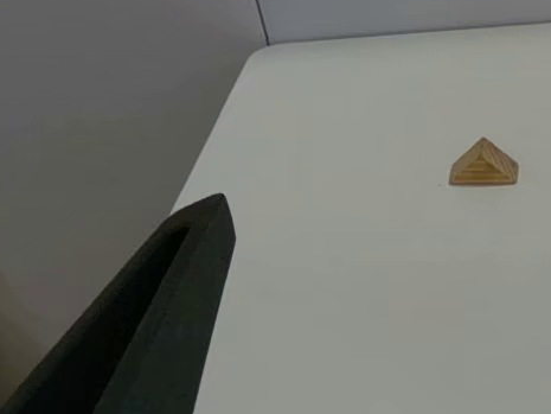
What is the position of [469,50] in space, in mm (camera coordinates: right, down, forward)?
(176, -143, 682)

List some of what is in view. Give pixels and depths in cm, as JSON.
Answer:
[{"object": "small triangular block", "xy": [485, 163], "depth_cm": 51.8}]

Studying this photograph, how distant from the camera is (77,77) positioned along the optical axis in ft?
2.84

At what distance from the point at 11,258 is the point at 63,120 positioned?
254 mm

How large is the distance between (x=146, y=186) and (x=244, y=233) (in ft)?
1.39

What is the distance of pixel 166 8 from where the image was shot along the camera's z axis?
2.595 feet

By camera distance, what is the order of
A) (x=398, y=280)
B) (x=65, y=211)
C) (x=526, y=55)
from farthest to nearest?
1. (x=65, y=211)
2. (x=526, y=55)
3. (x=398, y=280)

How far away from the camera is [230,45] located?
80.0cm

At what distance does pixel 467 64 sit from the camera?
0.66 metres

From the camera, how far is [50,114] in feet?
2.98

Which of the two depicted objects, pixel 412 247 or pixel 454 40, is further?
pixel 454 40

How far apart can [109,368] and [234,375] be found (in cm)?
35.2

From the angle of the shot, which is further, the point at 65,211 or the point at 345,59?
the point at 65,211

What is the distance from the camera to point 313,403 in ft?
1.34

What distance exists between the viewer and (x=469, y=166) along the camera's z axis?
0.53 metres

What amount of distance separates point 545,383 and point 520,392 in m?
0.01

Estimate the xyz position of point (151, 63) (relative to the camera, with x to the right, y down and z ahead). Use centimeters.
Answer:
(-11.7, -14.3, 83.5)

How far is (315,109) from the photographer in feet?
2.14
